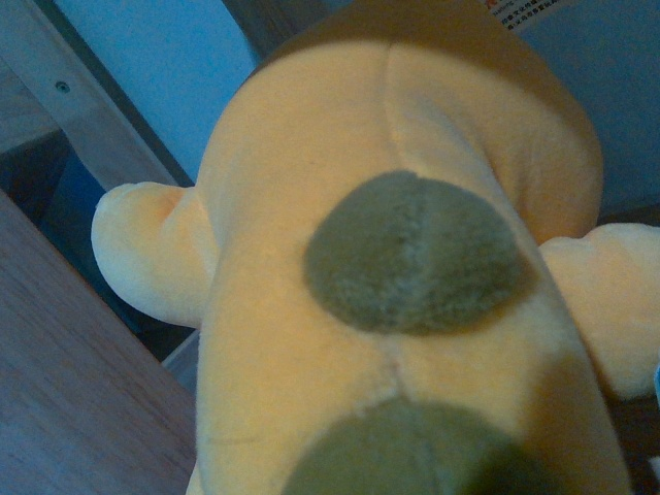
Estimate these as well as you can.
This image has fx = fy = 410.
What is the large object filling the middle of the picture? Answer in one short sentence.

It is a yellow-orange plush toy with dark green patches.

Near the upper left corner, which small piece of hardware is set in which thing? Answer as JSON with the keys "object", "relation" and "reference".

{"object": "screw", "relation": "in", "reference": "wooden board"}

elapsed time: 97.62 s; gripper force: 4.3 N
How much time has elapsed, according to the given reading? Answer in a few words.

97.62 s

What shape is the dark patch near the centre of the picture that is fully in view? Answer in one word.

Oval

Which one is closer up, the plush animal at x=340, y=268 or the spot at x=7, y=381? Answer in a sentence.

Of the plush animal at x=340, y=268 and the spot at x=7, y=381, the shallower in depth is the plush animal at x=340, y=268.

